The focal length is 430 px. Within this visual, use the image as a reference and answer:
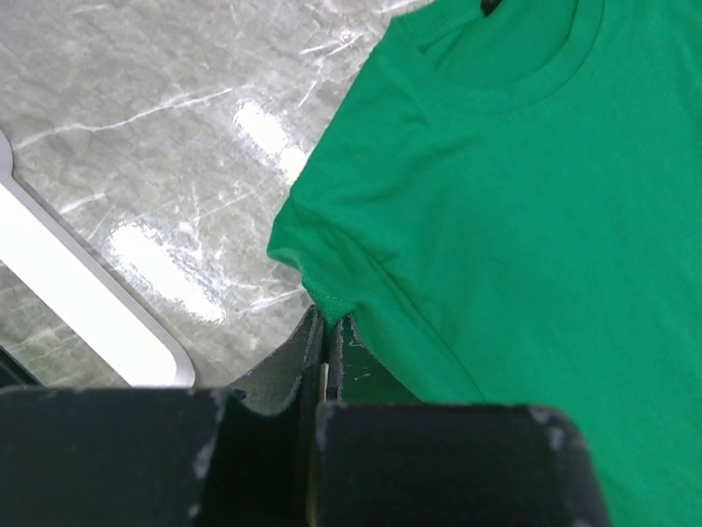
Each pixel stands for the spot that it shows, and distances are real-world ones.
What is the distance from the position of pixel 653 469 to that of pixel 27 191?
1.427 feet

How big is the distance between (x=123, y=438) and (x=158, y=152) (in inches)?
10.16

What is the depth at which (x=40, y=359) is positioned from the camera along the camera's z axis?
24.9cm

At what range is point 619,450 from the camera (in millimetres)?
284

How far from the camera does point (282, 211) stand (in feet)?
0.844

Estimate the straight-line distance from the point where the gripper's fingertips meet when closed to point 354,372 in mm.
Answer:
61

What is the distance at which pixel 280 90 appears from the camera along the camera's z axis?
0.264 m

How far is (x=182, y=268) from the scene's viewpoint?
0.258 meters

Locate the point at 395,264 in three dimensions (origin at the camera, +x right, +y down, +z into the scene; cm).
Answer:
(2.8, -0.1, 26.2)

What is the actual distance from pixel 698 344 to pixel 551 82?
0.672 ft

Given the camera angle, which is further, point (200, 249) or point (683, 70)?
point (683, 70)

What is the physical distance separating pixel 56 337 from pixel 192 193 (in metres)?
0.116

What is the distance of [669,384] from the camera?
0.289 metres

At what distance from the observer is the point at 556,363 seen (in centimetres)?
27.9

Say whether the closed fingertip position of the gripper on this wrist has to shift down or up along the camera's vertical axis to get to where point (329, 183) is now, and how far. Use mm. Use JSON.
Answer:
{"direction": "up", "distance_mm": 67}

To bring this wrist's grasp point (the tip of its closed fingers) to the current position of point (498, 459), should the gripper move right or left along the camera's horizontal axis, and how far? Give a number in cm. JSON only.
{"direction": "right", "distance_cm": 1.7}

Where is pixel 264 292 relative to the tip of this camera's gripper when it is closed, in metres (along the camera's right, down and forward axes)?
(-0.046, -0.002, 0.114)

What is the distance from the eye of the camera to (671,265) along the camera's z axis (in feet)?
0.956

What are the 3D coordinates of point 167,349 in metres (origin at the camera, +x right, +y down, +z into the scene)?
(-0.101, 0.046, 0.238)

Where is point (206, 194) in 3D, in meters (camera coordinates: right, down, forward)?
(-0.086, -0.043, 0.259)

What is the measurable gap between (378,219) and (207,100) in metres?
0.127

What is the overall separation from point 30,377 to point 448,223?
0.266 m

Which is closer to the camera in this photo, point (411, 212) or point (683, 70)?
point (411, 212)

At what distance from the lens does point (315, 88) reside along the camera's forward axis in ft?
0.876

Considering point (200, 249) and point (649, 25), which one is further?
point (649, 25)
